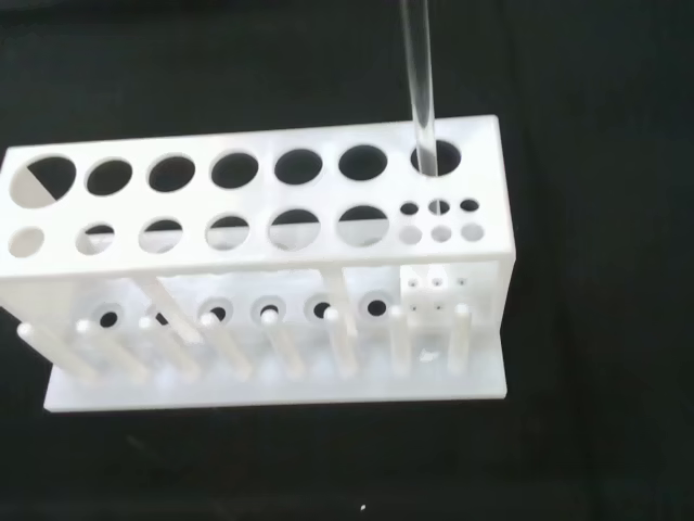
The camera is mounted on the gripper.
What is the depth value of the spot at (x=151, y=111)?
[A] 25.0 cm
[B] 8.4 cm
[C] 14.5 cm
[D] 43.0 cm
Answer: D
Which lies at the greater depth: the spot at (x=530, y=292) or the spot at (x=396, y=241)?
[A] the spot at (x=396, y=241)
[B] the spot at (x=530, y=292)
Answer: B
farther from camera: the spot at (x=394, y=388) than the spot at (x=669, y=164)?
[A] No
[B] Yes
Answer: A
